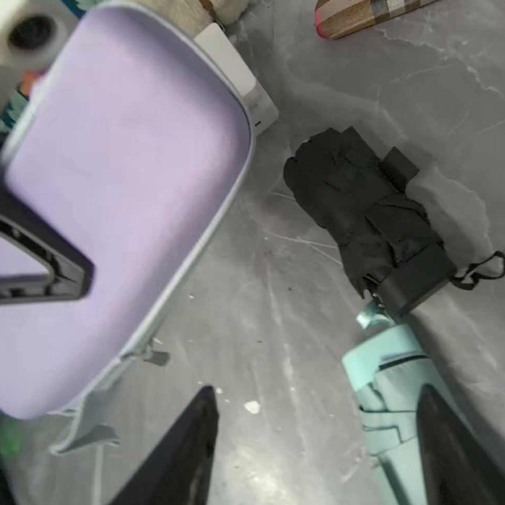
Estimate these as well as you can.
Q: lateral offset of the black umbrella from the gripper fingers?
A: 4.7 cm right
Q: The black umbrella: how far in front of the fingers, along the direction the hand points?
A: About 17.4 cm
